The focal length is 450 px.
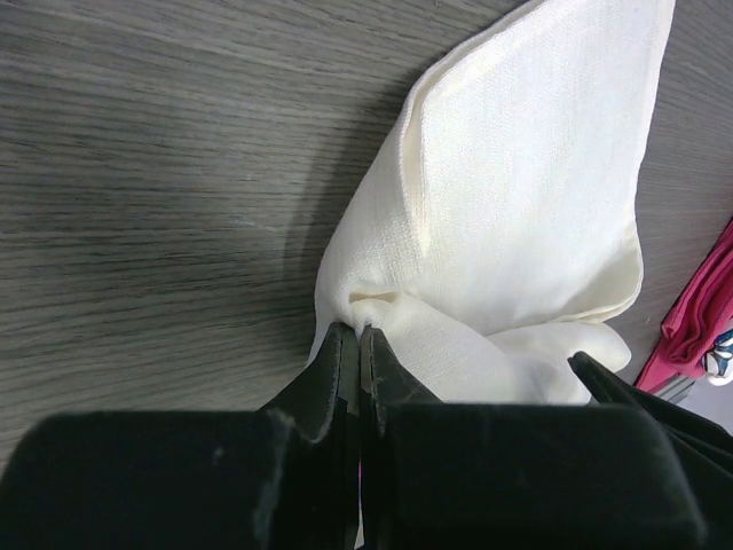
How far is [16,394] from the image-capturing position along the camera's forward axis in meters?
0.106

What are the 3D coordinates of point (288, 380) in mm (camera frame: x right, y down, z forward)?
(-28, 36, 159)

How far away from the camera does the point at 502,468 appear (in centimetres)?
3.1

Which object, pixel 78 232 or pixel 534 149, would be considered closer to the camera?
pixel 78 232

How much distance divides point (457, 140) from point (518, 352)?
0.360 feet

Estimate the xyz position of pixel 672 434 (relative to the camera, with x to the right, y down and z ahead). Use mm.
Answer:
(114, 59, 166)

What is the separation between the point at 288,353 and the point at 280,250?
4.0 cm

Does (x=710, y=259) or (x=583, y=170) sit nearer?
(x=583, y=170)

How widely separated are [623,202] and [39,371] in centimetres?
26.9

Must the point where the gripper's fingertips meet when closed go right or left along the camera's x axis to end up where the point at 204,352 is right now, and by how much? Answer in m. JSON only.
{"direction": "left", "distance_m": 0.045}

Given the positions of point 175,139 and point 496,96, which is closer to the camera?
point 175,139

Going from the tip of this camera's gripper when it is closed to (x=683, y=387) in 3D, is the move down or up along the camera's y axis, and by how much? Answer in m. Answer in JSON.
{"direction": "down", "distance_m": 0.146}

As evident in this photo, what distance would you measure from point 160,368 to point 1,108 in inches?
2.84

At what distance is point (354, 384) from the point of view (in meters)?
0.092

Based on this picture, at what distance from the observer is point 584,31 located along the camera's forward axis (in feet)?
0.568

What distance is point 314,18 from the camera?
0.360ft

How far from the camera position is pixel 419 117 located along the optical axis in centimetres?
14.1

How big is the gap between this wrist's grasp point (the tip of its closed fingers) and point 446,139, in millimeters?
72

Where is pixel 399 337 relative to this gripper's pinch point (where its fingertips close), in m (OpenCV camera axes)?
(0.015, 0.004, 0.015)

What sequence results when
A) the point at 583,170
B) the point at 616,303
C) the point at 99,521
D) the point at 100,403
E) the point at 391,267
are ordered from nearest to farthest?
the point at 99,521, the point at 100,403, the point at 391,267, the point at 583,170, the point at 616,303

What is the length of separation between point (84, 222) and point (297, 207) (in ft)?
0.175

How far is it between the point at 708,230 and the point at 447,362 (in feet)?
1.180

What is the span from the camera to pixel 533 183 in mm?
193

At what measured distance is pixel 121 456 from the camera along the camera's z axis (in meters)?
0.031

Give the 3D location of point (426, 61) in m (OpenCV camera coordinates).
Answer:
(0.018, -0.065, 0.135)

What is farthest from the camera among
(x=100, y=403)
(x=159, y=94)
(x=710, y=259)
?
(x=710, y=259)

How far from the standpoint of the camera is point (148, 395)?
5.01 inches
